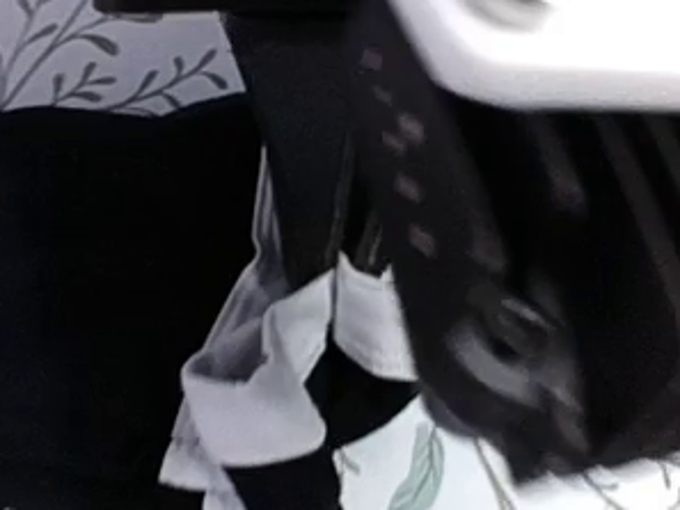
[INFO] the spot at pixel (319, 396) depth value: 168 mm
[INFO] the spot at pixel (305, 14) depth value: 110 mm
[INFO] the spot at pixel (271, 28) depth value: 110 mm
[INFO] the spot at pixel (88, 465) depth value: 166 mm
